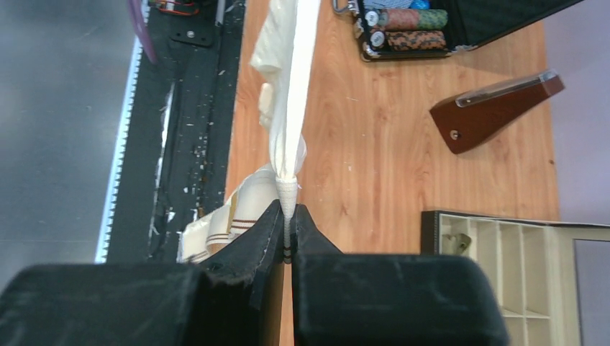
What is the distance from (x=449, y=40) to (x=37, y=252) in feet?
2.598

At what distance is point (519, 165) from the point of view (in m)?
0.656

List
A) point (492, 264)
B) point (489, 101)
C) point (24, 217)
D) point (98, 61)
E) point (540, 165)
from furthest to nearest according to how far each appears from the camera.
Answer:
point (540, 165)
point (492, 264)
point (489, 101)
point (98, 61)
point (24, 217)

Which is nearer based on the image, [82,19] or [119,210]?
[119,210]

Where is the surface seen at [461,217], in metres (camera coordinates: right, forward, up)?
(0.282, 0.542, -0.081)

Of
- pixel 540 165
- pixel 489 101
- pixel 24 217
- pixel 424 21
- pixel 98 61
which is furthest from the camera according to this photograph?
pixel 540 165

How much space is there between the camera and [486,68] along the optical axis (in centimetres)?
67.9

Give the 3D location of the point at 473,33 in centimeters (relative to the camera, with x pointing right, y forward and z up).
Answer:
(34.0, 60.5, 27.2)

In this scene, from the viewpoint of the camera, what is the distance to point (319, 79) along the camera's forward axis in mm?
570

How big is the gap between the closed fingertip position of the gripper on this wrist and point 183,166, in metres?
0.381

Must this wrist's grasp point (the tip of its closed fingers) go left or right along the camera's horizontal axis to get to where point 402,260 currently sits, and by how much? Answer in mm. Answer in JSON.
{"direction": "right", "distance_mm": 17}

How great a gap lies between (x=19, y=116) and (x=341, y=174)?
1.618 feet

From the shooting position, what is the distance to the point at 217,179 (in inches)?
19.56

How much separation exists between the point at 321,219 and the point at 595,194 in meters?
0.554

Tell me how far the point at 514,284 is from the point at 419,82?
423mm

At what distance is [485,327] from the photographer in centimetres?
3.0

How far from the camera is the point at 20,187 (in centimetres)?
42.2

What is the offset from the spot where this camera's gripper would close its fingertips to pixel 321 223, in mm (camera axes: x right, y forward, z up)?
(39, 376, -71)

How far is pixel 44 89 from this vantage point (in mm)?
449

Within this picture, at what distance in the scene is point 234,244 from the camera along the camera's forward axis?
9.3 cm

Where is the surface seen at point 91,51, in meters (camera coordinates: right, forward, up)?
(-0.326, 0.474, 0.186)

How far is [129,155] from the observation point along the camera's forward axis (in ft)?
1.520

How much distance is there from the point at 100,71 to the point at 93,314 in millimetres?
555

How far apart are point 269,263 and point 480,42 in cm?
69.0

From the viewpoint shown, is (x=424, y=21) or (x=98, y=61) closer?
(x=98, y=61)

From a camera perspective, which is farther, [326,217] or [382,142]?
[382,142]

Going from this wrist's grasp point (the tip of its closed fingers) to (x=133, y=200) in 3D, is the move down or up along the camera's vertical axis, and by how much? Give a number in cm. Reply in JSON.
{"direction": "down", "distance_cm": 2.5}
